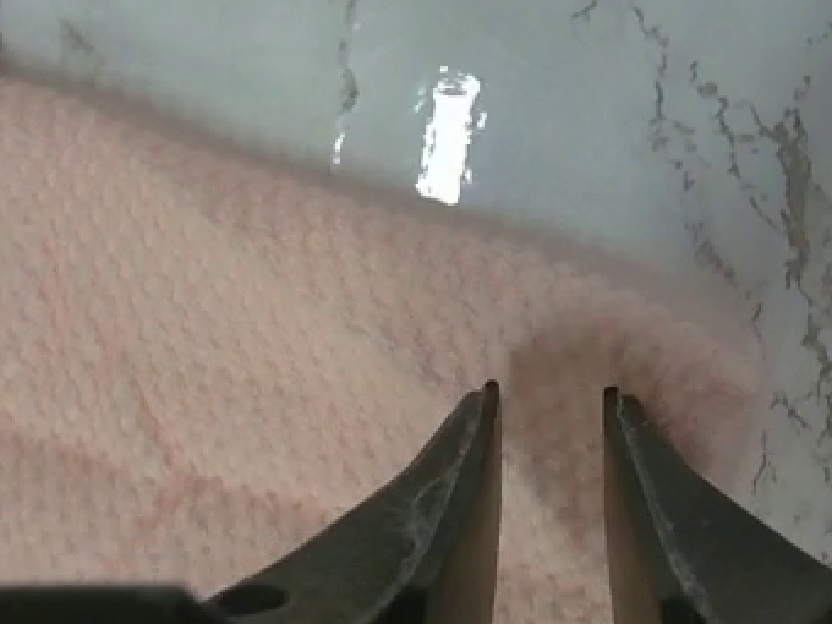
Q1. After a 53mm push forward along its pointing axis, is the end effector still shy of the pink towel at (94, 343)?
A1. no

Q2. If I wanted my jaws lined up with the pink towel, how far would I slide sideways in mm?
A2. 84mm left

